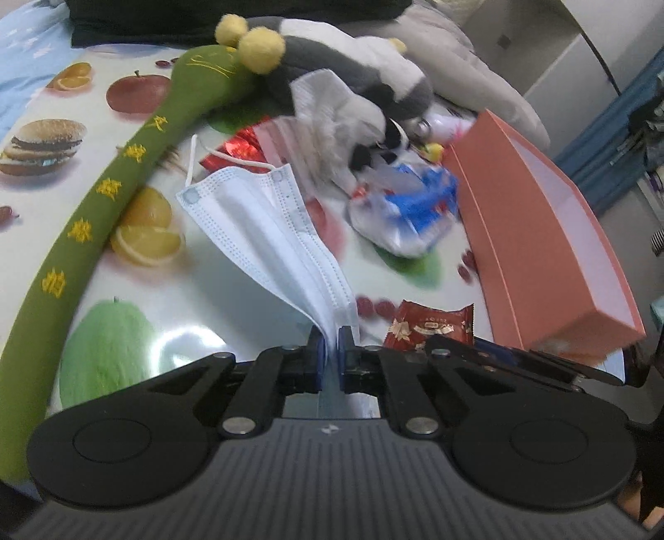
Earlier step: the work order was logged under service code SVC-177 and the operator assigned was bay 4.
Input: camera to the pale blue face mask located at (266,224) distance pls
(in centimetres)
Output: 15.0 cm
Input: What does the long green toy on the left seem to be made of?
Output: It seems to be made of soft plush fabric.
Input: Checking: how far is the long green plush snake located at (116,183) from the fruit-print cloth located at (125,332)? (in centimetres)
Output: 9.9 cm
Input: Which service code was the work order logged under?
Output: It was logged under service code SVC-177.
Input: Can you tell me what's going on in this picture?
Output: A black gripper is at a pale blue face mask on a table surface printed with fruit and a burger, with a long green plush toy, wrappers, plastic bags and an orange box around it.
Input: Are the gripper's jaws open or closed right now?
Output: The gripper is closed, or very nearly so, on the face mask.
